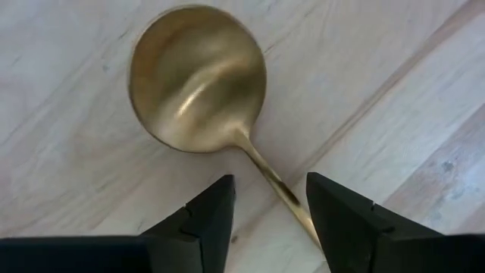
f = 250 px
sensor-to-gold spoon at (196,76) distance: 3.4 in
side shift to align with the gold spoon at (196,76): left by 1.1 in
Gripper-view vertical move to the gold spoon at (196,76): up
